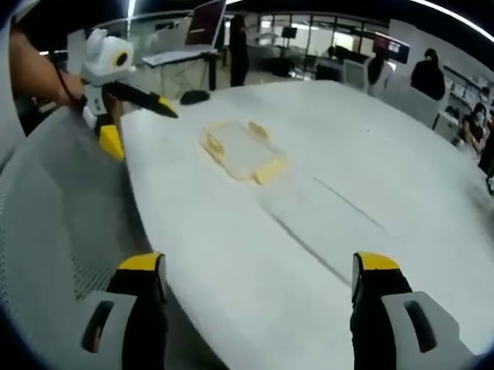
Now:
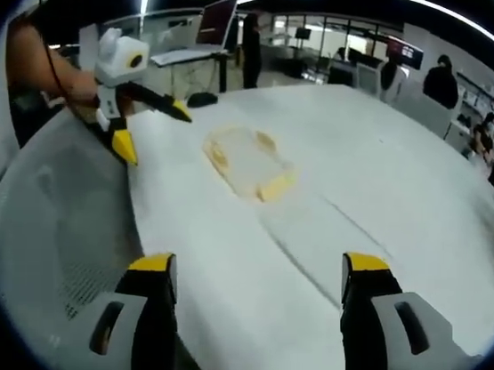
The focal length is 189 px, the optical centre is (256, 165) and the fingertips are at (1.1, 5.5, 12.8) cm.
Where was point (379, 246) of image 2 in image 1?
[379, 227]
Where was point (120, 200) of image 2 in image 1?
[121, 190]
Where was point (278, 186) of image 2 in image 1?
[273, 171]
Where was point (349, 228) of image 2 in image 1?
[347, 209]
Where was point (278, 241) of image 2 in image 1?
[277, 219]
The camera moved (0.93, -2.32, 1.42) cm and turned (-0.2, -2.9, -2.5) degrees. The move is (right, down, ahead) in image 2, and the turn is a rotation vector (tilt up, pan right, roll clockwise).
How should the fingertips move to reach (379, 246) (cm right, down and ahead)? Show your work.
Match in image 1: (379, 227)
Lens distortion: too large to triangulate
Estimated depth ≈ 20.8 cm
Right of the camera ≈ 17.5 cm
Down from the camera ≈ 11.6 cm
Offset = (right, down, depth) − fingertips = (17.5, 11.6, 20.8) − (1.1, 5.5, 12.8) = (16.4, 6.1, 8.0) cm
Would closing now pinch that exact spot? no
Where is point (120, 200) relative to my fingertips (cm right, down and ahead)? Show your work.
Match in image 1: (121, 190)
Lens distortion: too large to triangulate
Estimated depth ≈ 24.3 cm
Right of the camera ≈ -21.9 cm
Down from the camera ≈ 5.6 cm
Offset = (right, down, depth) − fingertips = (-21.9, 5.6, 24.3) − (1.1, 5.5, 12.8) = (-23.0, 0.1, 11.5) cm
Would closing now pinch that exact spot? no
